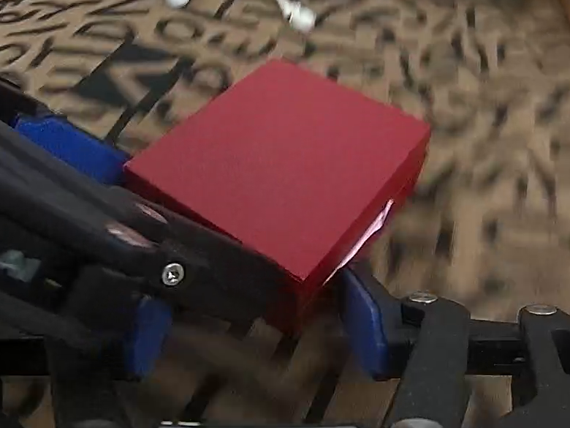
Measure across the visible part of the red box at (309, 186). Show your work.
True size ≈ 5.9 cm
Edges: (217, 98), (366, 240)
Size in pixels = √((366 - 217)² + (240 - 98)²) = 206 px
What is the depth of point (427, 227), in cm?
19.2
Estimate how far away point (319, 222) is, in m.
0.130
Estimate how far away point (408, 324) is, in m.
0.098
